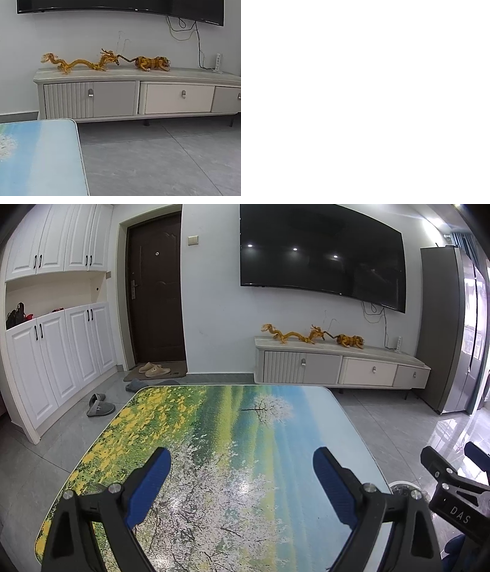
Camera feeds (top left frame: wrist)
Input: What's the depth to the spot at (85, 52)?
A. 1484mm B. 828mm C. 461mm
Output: A. 1484mm
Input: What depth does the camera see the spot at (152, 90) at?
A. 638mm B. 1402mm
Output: B. 1402mm
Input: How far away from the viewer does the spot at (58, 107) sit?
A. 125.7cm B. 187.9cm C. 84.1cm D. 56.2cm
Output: A. 125.7cm
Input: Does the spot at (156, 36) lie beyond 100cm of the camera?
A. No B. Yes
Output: B. Yes
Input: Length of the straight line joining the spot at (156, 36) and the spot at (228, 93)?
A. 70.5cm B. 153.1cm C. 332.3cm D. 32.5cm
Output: A. 70.5cm
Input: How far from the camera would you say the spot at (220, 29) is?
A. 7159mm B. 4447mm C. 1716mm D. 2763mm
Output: C. 1716mm
